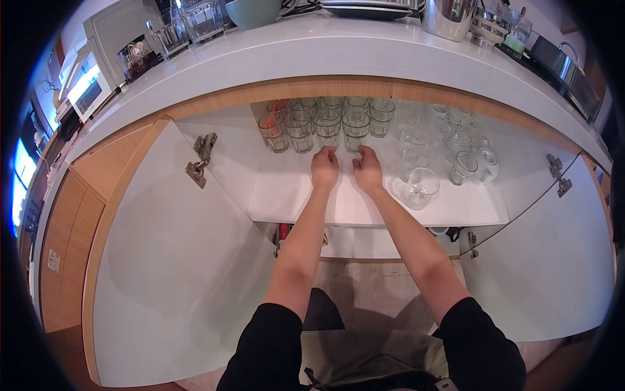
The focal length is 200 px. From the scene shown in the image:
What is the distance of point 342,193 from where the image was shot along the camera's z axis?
0.573 meters

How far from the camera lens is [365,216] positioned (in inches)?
20.86

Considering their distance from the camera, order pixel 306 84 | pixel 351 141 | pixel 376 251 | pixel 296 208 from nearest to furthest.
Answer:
1. pixel 306 84
2. pixel 296 208
3. pixel 351 141
4. pixel 376 251

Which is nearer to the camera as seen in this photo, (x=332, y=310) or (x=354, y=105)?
(x=332, y=310)

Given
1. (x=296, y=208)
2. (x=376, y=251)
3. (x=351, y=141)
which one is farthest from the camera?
(x=376, y=251)

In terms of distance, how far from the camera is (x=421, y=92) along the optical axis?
0.185 m

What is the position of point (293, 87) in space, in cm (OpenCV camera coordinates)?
(-3.1, -12.3, 20.0)

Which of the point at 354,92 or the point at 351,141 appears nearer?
the point at 354,92

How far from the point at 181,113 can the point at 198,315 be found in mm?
367

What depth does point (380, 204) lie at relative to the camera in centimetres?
46.9

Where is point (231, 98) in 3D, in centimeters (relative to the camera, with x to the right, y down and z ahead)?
(-11.3, -12.4, 21.5)

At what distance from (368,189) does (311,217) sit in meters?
0.165

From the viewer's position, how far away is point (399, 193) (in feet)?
1.797

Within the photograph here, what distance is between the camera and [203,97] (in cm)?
20.5

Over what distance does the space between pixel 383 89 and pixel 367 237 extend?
0.741 m

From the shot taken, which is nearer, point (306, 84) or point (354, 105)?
point (306, 84)

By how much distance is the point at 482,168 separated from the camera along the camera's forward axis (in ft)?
1.665

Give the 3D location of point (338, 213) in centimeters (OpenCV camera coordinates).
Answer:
(4.9, 4.4, 54.3)

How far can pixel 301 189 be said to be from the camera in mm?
580

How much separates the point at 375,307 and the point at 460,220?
1.823ft

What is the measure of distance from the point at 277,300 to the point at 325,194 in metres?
0.289

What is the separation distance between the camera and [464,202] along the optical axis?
508 millimetres

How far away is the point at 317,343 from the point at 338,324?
4.20 inches
